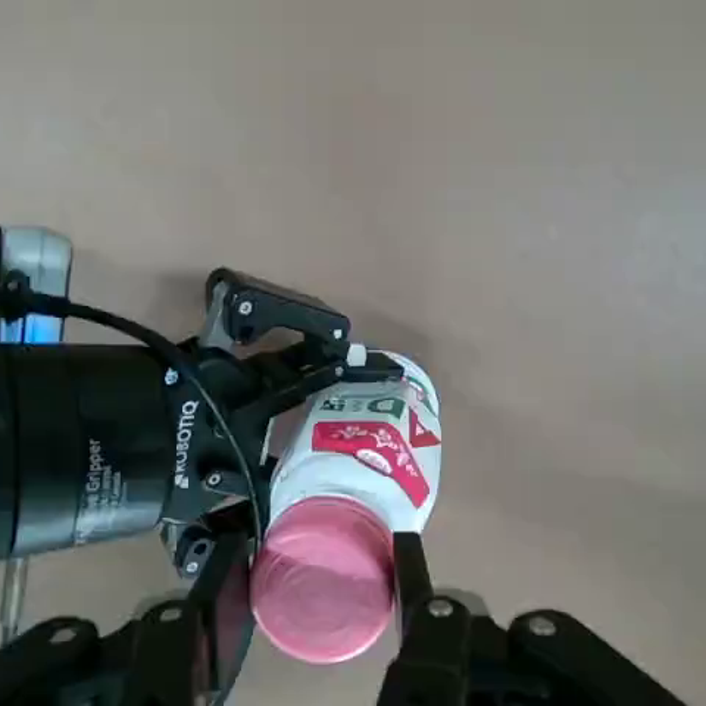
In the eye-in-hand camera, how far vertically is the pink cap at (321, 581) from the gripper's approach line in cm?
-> Down: 0.3 cm.
